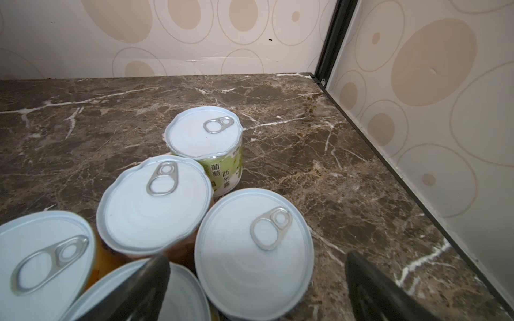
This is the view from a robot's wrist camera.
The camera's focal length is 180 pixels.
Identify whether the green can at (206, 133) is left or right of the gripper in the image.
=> left
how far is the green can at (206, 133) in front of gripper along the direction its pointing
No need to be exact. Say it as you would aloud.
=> eleven centimetres
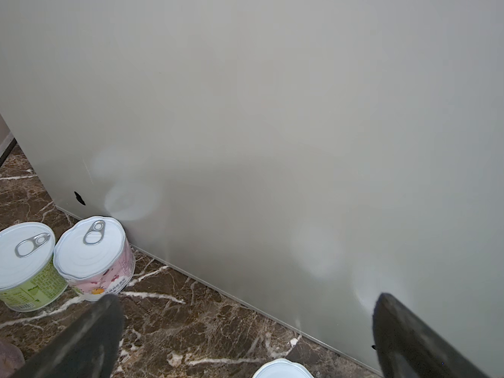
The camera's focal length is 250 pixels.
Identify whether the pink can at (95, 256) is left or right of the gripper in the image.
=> left
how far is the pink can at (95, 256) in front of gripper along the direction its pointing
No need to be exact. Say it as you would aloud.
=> sixteen centimetres
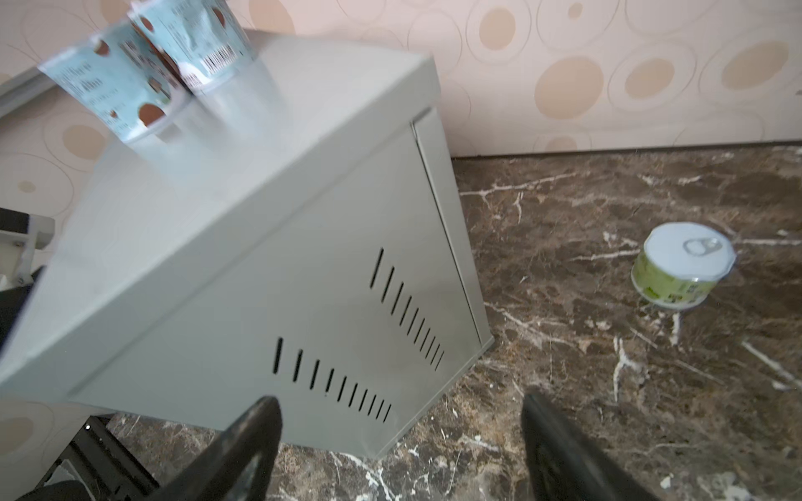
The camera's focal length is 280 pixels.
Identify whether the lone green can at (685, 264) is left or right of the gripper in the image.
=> right
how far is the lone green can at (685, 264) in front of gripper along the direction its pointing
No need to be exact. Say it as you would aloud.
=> twenty centimetres
